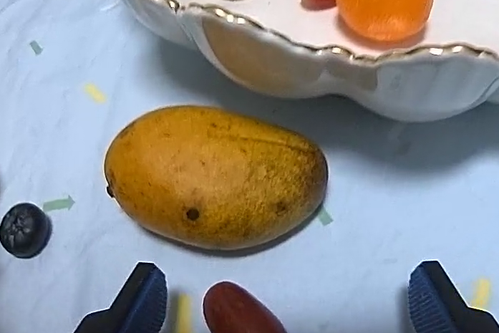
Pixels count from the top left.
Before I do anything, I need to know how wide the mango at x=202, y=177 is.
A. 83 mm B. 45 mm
B. 45 mm
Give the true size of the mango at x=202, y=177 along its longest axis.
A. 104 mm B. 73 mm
B. 73 mm
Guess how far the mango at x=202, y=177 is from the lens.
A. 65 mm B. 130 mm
B. 130 mm
